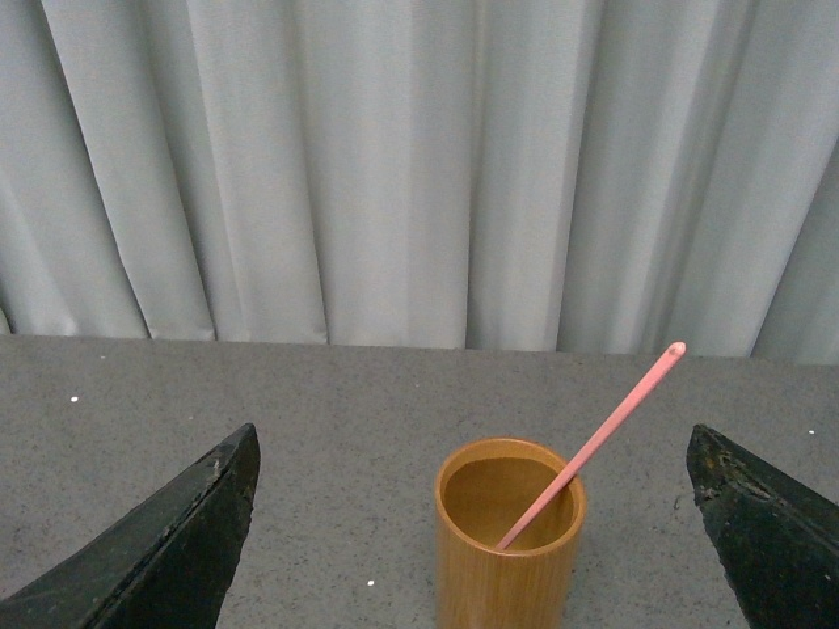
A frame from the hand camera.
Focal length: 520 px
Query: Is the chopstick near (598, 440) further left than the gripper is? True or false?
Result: false
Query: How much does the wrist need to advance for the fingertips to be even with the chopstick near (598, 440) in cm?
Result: Approx. 13.1 cm.
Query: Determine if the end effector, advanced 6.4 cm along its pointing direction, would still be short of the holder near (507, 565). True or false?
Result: true
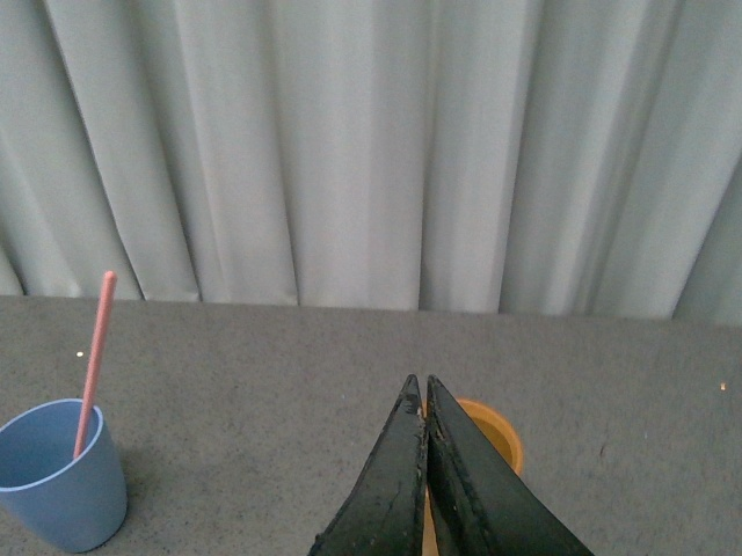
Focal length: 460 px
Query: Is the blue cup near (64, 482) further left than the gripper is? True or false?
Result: true
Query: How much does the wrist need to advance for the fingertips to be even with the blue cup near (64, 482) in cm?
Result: Approx. 12.1 cm.
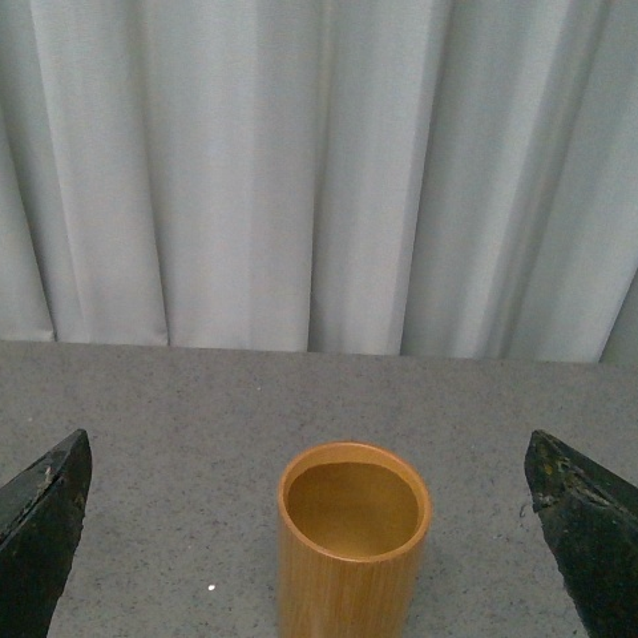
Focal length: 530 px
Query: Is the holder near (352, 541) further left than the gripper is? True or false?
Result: false
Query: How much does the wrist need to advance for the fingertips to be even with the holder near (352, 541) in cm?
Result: Approx. 14.9 cm.
